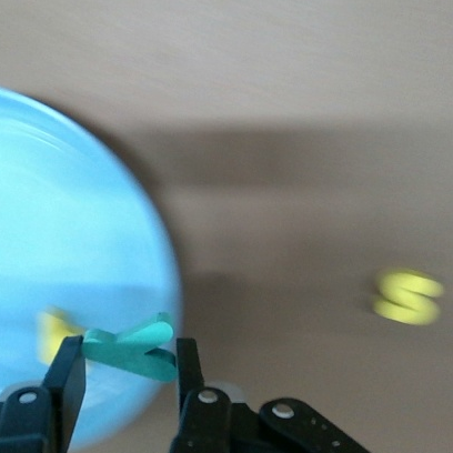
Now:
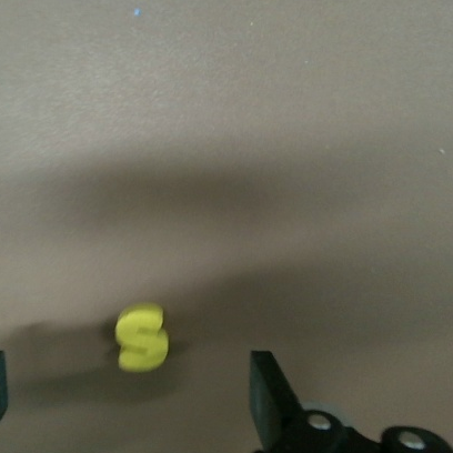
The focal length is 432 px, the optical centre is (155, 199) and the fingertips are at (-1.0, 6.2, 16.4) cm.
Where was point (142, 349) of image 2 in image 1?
[412, 307]
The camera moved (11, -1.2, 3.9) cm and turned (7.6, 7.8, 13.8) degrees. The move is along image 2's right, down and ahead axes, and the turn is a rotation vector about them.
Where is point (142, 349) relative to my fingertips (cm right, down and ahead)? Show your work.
Match in image 1: (412, 307)
Lens distortion: small
Corrected for the turn = (412, 307) rotated by (-7.6, -7.8, -13.8) degrees = (369, 303)
Shift in x = 369 - 142 = 227 px
Pixels from centre = 369 - 155 = 214 px
Depth = (focal length * move right - pixels from centre * move ahead) / shift = (432 * 11 - 214 * 3.9) / 227 = (4752 - 834.6) / 227 = 3917.4 / 227 = 17.3 cm
Right of the camera = (x - centre x) * depth / focal length = (142 - 155) * 17.3 / 432 = -0.5 cm
Down from the camera = (y - centre y) * depth / focal length = (349 - 199) * 17.3 / 432 = 6.0 cm
From the fingertips = (right, down, depth) - fingertips = (-0.5, 6.0, 17.3) - (-1.0, 6.2, 16.4) = (0.5, -0.2, 0.9) cm
Between the fingers? maybe
